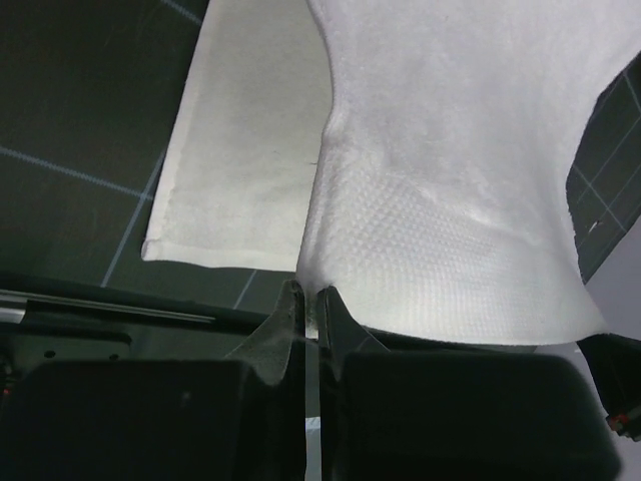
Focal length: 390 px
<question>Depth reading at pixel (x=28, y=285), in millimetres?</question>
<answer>243</answer>
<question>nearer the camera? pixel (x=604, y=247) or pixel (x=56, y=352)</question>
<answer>pixel (x=56, y=352)</answer>
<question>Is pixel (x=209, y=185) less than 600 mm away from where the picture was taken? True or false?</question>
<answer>True.</answer>
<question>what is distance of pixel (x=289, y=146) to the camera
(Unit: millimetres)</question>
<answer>286</answer>
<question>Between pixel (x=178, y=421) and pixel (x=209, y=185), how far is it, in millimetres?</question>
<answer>254</answer>
